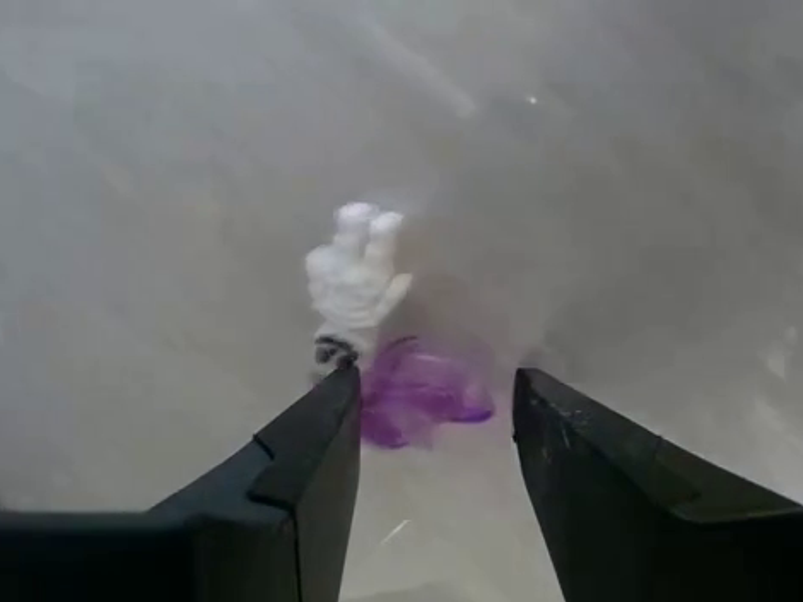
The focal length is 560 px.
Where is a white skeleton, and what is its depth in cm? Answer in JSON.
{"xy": [357, 288], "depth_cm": 10.3}
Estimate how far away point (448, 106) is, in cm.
9.4
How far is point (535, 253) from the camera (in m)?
0.10
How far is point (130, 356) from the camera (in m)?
0.15
